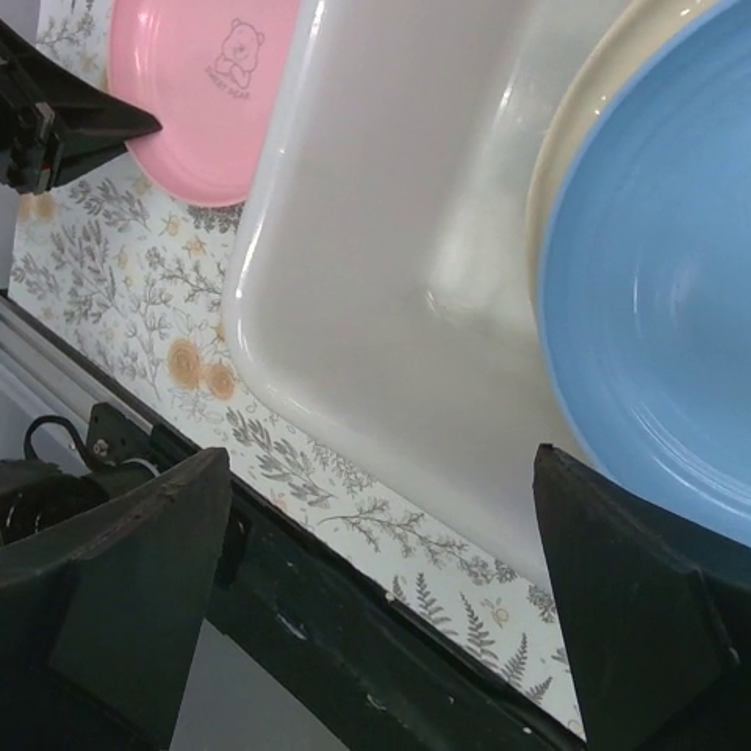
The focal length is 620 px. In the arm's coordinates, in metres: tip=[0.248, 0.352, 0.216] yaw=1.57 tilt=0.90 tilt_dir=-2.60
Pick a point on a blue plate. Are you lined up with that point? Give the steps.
Blue plate: at (711, 290)
Where the gripper would land if lowered straight down: (596, 376)
Gap right in the picture ~ 0.056 m
Gap up in the picture ~ 0.042 m
Picture right, in the arm's axes = (cos(yaw), sin(yaw)) = (cos(1.57), sin(1.57)) = (0.001, 1.000)
Picture up, in the arm's axes = (-sin(yaw), cos(yaw)) = (-1.000, 0.001)
Move = gap right * picture right + gap up * picture up = 0.056 * (0.001, 1.000) + 0.042 * (-1.000, 0.001) = (-0.042, 0.056) m
Goal = tip + move = (0.248, 0.352) + (-0.042, 0.056) = (0.206, 0.408) m
Length of the move = sqrt((-0.042)**2 + 0.056**2) = 0.070 m
Lined up (within 0.02 m)? 0.070 >= 0.02, so no
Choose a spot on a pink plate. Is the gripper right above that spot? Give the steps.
Pink plate: at (201, 63)
Where the gripper would land if lowered straight down: (596, 376)
Gap right in the picture ~ -0.271 m
Gap up in the picture ~ 0.198 m
Picture right, in the arm's axes = (cos(yaw), sin(yaw)) = (cos(1.57), sin(1.57)) = (0.001, 1.000)
Picture up, in the arm's axes = (-sin(yaw), cos(yaw)) = (-1.000, 0.001)
Move = gap right * picture right + gap up * picture up = -0.271 * (0.001, 1.000) + 0.198 * (-1.000, 0.001) = (-0.198, -0.271) m
Goal = tip + move = (0.248, 0.352) + (-0.198, -0.271) = (0.050, 0.081) m
Length of the move = sqrt((-0.198)**2 + (-0.271)**2) = 0.336 m
Lined up (within 0.02 m)? 0.336 >= 0.02, so no
